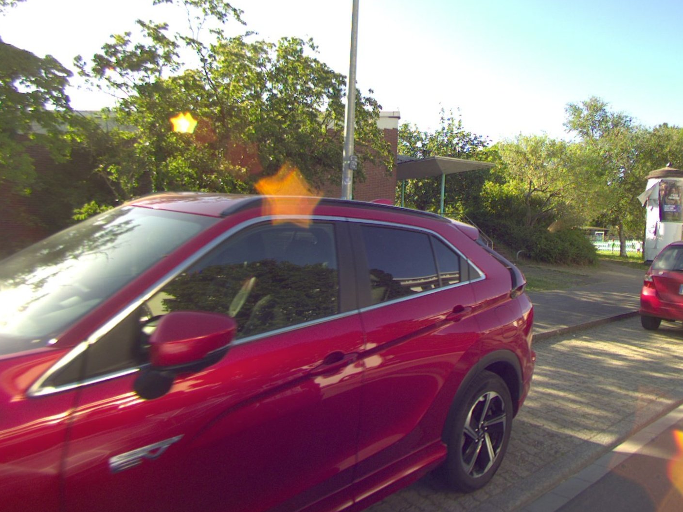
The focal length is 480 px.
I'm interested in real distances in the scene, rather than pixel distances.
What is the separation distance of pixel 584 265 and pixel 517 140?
5.24 meters

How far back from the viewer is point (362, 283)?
3.46m

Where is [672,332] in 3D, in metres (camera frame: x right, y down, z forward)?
(5.21, 1.17, 7.40)

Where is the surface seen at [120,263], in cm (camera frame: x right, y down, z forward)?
(-76, 2, 172)

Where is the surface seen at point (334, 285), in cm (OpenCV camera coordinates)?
(-5, 21, 363)

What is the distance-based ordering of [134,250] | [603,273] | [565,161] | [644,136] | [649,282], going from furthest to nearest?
[644,136], [565,161], [603,273], [649,282], [134,250]

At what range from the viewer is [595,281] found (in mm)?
13327

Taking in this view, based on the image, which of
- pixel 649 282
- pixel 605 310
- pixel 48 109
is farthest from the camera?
pixel 48 109

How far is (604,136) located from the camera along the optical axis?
26.0 m

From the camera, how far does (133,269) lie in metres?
1.72

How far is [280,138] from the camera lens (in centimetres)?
1285

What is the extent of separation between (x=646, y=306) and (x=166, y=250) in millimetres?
8054

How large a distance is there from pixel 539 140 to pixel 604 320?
11429 millimetres

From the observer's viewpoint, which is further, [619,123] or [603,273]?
[619,123]

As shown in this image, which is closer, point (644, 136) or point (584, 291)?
point (584, 291)

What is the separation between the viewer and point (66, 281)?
1.66 metres

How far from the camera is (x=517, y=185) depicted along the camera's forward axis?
2119cm

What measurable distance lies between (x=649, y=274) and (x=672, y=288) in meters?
0.45

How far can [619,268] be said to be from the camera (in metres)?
17.4

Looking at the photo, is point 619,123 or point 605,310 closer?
point 605,310

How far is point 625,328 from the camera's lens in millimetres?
7575

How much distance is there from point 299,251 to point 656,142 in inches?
1102

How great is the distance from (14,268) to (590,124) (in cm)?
3098
